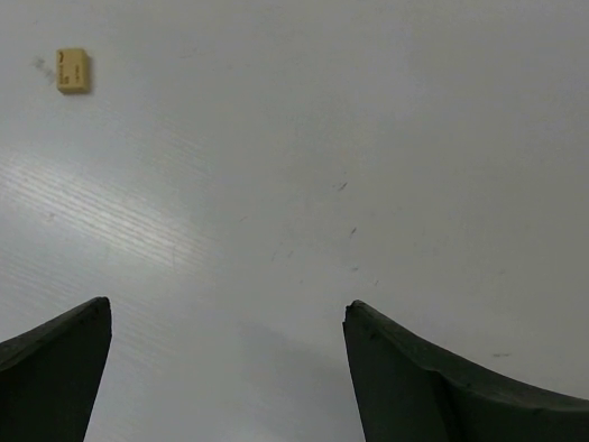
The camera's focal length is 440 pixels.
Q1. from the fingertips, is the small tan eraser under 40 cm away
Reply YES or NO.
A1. YES.

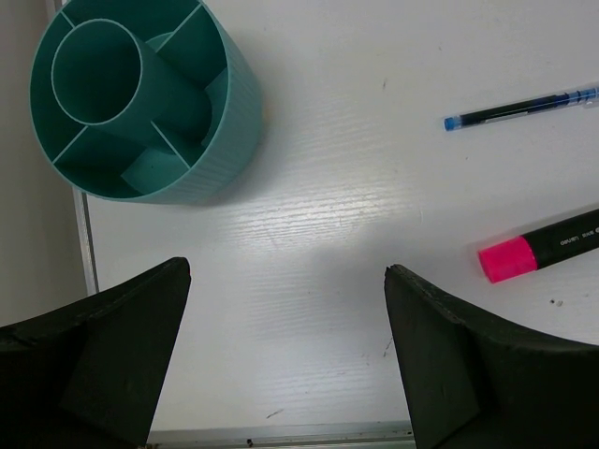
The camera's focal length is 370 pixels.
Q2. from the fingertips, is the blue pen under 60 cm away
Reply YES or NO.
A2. YES.

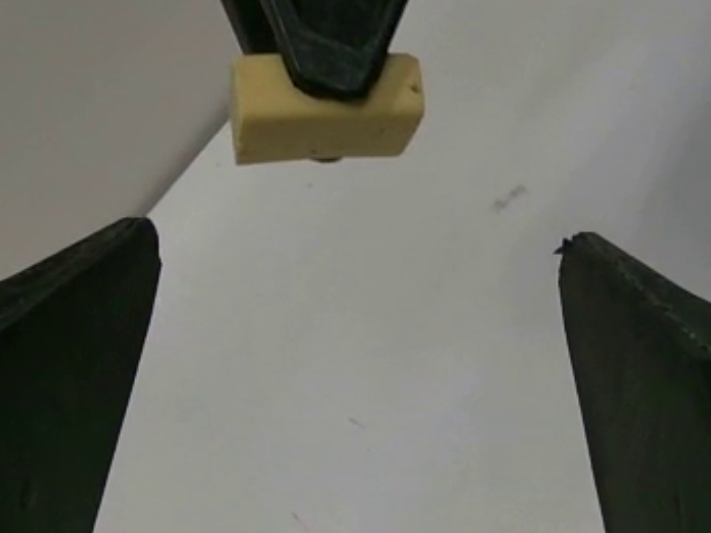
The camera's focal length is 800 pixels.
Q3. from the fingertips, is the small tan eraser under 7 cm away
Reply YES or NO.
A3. YES.

